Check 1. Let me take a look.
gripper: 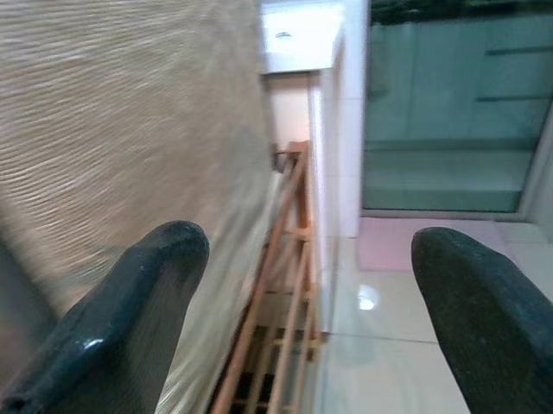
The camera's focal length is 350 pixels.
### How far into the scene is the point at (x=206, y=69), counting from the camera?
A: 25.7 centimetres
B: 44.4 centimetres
A: 25.7 centimetres

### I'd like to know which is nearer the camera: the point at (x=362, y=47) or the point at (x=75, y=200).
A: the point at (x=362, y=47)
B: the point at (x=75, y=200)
B: the point at (x=75, y=200)

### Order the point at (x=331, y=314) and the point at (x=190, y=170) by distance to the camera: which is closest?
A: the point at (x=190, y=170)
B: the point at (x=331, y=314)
A: the point at (x=190, y=170)

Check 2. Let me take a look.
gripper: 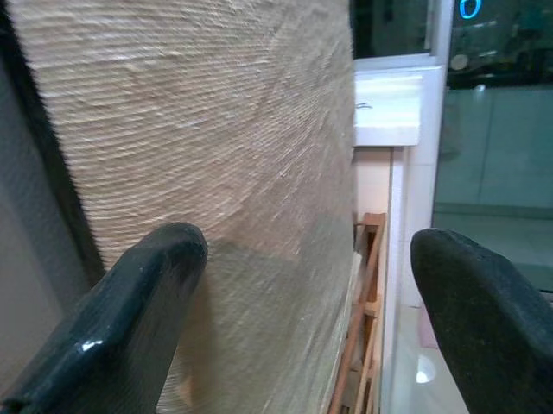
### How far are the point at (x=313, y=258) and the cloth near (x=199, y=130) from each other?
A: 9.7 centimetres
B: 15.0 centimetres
B: 15.0 centimetres

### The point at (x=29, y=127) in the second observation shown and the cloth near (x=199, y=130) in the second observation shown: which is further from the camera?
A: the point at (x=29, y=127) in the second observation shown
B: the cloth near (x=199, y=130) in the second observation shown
B: the cloth near (x=199, y=130) in the second observation shown

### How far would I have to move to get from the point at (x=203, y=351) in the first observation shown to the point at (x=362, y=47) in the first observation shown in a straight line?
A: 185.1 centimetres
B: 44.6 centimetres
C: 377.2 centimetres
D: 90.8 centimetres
D: 90.8 centimetres

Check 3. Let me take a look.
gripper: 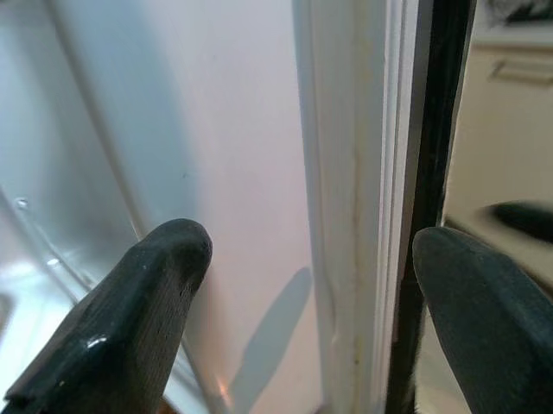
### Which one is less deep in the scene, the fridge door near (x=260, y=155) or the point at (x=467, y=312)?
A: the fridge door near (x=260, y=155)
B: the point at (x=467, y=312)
B: the point at (x=467, y=312)

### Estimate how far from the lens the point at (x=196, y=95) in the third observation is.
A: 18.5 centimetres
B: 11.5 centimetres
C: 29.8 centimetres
B: 11.5 centimetres

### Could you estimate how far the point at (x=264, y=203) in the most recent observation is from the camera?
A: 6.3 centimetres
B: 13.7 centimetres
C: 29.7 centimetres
B: 13.7 centimetres

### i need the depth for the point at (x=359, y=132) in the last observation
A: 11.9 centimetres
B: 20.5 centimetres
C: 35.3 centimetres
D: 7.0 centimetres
A: 11.9 centimetres

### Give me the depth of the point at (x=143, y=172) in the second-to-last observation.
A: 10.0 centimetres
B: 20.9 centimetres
A: 10.0 centimetres

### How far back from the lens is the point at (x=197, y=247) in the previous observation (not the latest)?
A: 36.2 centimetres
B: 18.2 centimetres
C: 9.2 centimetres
C: 9.2 centimetres

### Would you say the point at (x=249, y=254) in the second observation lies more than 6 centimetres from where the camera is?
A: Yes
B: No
A: Yes

